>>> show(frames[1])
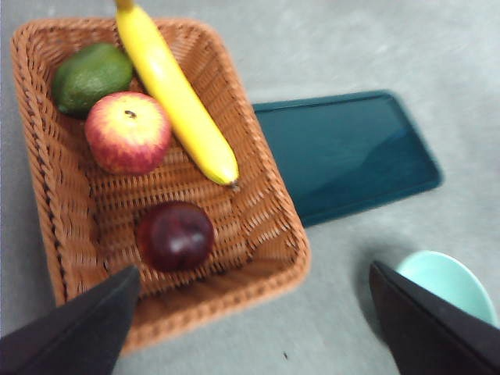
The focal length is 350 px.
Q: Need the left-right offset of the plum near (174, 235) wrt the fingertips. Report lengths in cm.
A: 6.4 cm to the left
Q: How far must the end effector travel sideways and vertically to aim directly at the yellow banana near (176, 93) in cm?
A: 7.8 cm to the left, 3.6 cm up
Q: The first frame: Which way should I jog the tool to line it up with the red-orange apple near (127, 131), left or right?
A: left
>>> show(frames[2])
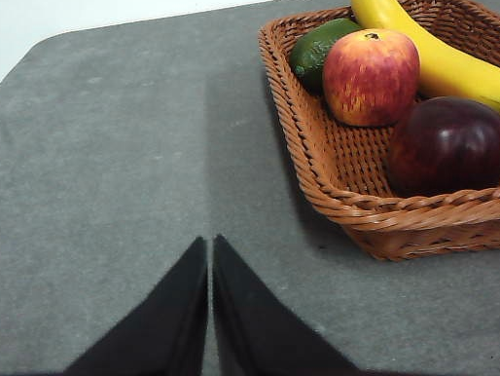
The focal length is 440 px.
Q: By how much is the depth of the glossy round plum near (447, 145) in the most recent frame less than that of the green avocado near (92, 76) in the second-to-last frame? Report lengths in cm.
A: 7.5 cm
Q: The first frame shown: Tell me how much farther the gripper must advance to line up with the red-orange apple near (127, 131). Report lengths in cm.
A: 17.9 cm
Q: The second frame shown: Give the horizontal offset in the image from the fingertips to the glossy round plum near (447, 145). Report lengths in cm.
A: 12.5 cm to the right
